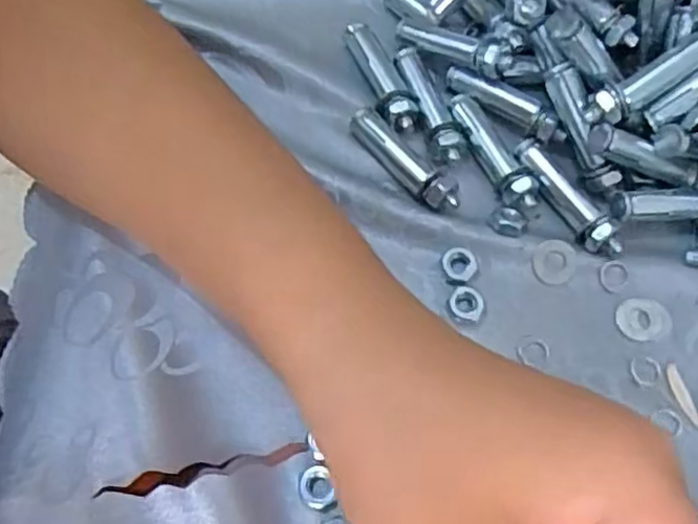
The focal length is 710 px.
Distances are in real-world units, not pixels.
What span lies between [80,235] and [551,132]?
0.620 feet

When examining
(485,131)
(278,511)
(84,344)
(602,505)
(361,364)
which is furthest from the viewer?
(485,131)

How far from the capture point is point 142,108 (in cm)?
21.1

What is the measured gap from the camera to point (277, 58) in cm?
29.8

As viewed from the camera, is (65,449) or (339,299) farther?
(65,449)

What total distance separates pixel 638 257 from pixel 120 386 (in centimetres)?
19.7

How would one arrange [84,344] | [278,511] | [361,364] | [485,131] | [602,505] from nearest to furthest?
[602,505]
[361,364]
[278,511]
[84,344]
[485,131]

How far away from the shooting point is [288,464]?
23.8cm

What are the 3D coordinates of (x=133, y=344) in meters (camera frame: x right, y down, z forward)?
(-0.076, 0.029, 0.251)

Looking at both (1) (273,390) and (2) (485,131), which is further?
(2) (485,131)

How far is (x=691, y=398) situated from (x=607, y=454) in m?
0.123

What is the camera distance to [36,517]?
0.233 meters

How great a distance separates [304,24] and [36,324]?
0.166 meters

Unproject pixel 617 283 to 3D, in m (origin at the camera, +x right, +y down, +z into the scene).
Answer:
(0.101, 0.008, 0.267)

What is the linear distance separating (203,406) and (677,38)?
22.1 centimetres

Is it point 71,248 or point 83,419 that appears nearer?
point 83,419

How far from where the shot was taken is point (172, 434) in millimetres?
241

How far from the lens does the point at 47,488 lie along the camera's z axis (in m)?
0.235

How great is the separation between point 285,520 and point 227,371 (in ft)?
0.178

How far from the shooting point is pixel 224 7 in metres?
0.311

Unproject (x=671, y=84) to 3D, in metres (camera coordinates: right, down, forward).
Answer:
(0.119, -0.065, 0.261)

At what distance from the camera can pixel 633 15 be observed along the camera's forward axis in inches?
10.66

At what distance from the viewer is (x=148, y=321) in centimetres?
25.5
